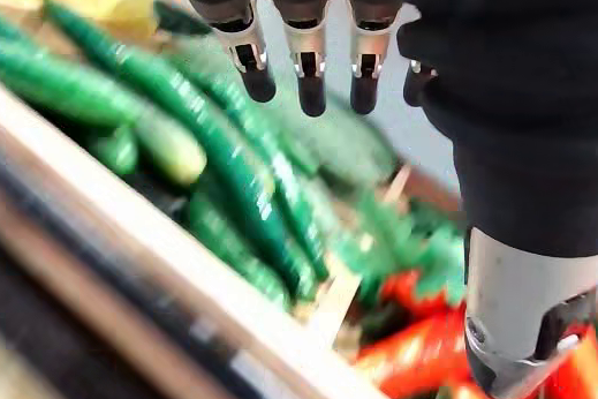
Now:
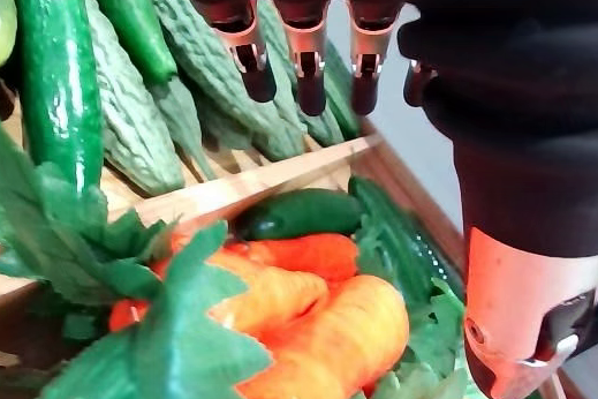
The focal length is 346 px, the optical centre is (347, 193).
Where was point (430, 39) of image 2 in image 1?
on the gripper
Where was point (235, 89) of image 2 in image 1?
[351, 153]
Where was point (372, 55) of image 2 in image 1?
on the gripper
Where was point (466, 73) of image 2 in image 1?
on the gripper
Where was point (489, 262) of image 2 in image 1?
on the gripper
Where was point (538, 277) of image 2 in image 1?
on the gripper
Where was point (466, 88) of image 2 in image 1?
on the gripper
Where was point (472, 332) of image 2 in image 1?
on the gripper
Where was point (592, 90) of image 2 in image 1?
on the gripper
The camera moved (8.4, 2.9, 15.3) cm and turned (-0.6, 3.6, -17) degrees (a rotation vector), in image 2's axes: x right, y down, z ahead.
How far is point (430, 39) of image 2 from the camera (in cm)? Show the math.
Match in image 1: it moves with the camera, so can't triangulate
Estimated depth ≈ 5.9 cm
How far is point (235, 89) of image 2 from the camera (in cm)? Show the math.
Match in image 1: (351, 153)
Lens distortion: small
Without the rotation = (351, 153) rotated by (0.6, -3.6, 17) degrees = (342, 149)
Disparity in x = 342 - 235 = 107 px
Pixels from centre = 342 - 347 = -5 px
Depth = (focal length · move right - pixels from centre · move ahead) / disparity = (346 · 8.4 - (-5) · 15.3) / 107 = (2906.4 - (-76.5)) / 107 = 2982.9 / 107 = 27.9 cm
